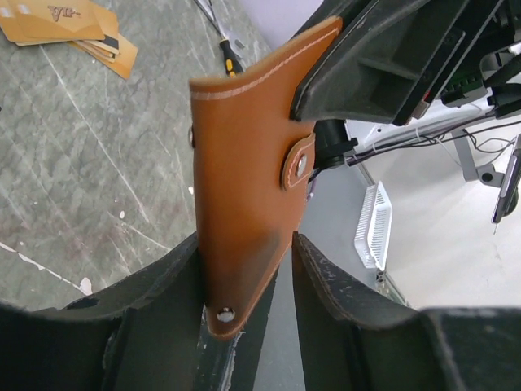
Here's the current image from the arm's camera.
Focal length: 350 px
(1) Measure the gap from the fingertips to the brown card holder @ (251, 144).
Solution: The brown card holder @ (251, 144) is 5.5 cm away.
